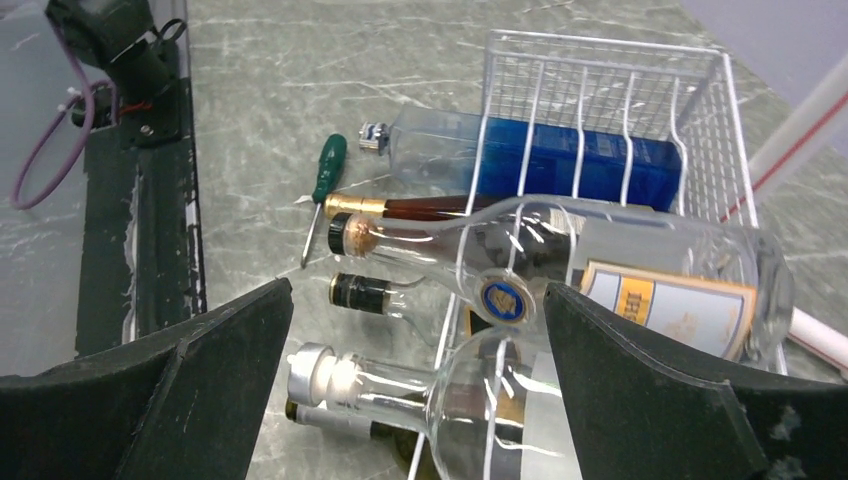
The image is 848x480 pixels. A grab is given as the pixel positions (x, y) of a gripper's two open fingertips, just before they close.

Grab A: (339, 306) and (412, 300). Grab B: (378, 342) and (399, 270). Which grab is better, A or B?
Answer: B

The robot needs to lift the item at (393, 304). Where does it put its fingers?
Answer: [[363, 273], [389, 335]]

